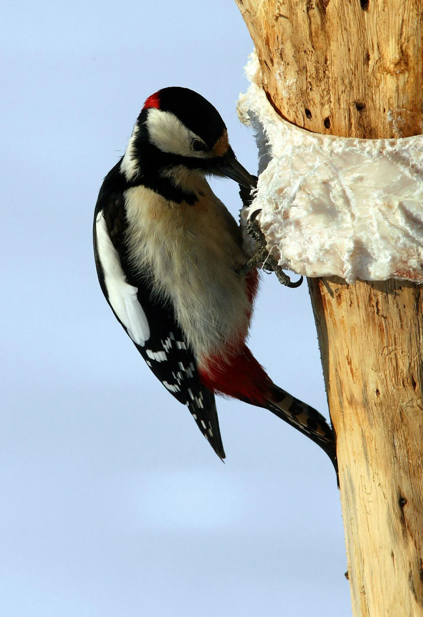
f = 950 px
How far is the surface at x=152, y=281 from me, looking through this camera (inches)? Use a full sentence.
The distance from the camera to the surface at x=152, y=281 comes out to 17.3 inches.
camera to the great spotted woodpecker distance pls
I need it in inches. Answer in a sentence.
From the lens, the great spotted woodpecker is about 16.8 inches away.
Roughly how far is the surface at x=152, y=281 from the great spotted woodpecker located at x=185, y=266 in the actual scene (inches)? Answer in a sentence.
The segment joining the surface at x=152, y=281 and the great spotted woodpecker located at x=185, y=266 has a length of 0.8 inches.
